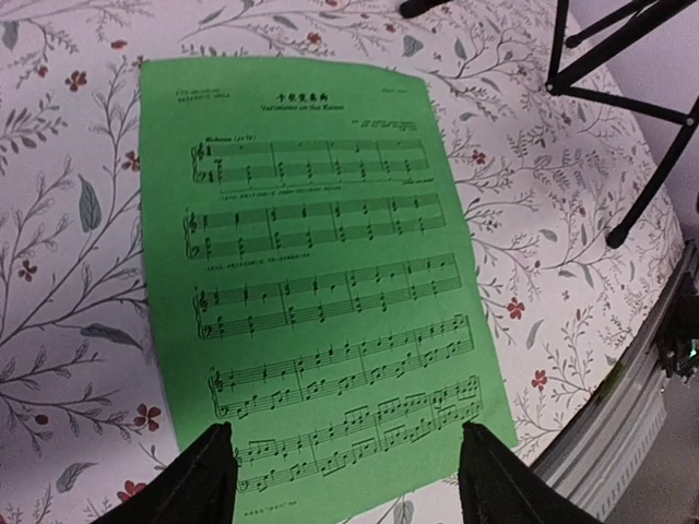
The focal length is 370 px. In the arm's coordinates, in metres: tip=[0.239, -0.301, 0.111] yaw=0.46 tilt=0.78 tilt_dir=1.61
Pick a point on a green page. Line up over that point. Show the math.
Green page: at (319, 321)
Going straight down, the gripper lands at: (275, 399)
Gap right in the picture ≈ 0.024 m
Gap up in the picture ≈ 0.044 m
Picture right, in the arm's axes = (cos(yaw), sin(yaw)) = (cos(0.46), sin(0.46)) = (0.896, 0.444)
Picture up, in the arm's axes = (-sin(yaw), cos(yaw)) = (-0.444, 0.896)
Move = gap right × picture right + gap up × picture up = 0.024 × (0.896, 0.444) + 0.044 × (-0.444, 0.896) = (0.002, 0.050) m
New position = tip + move = (0.239, -0.301) + (0.002, 0.050) = (0.241, -0.251) m
Length of the move = √(0.002² + 0.050²) = 0.050 m
Already lined up (within 0.02 m)? 0.050 ≥ 0.02, so no
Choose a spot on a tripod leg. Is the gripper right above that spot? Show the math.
Tripod leg: at (615, 239)
Going straight down, the gripper lands at: (275, 399)
Gap right in the picture ≈ 0.339 m
Gap up in the picture ≈ 0.125 m
Picture right, in the arm's axes = (cos(yaw), sin(yaw)) = (cos(0.46), sin(0.46)) = (0.896, 0.444)
Picture up, in the arm's axes = (-sin(yaw), cos(yaw)) = (-0.444, 0.896)
Move = gap right × picture right + gap up × picture up = 0.339 × (0.896, 0.444) + 0.125 × (-0.444, 0.896) = (0.248, 0.263) m
New position = tip + move = (0.239, -0.301) + (0.248, 0.263) = (0.487, -0.038) m
Length of the move = √(0.248² + 0.263²) = 0.361 m
Lined up (within 0.02 m)? 0.361 ≥ 0.02, so no
